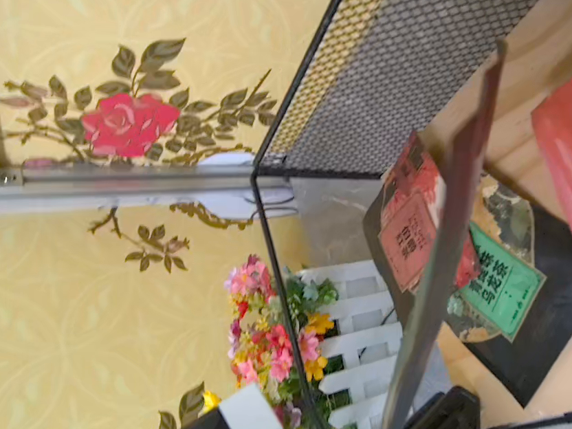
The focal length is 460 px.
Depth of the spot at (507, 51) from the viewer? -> The depth is 206 mm.
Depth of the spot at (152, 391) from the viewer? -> The depth is 619 mm.
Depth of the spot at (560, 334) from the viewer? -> The depth is 181 mm.
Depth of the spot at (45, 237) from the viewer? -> The depth is 663 mm.
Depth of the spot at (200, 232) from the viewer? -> The depth is 753 mm.
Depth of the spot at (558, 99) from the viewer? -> The depth is 169 mm.
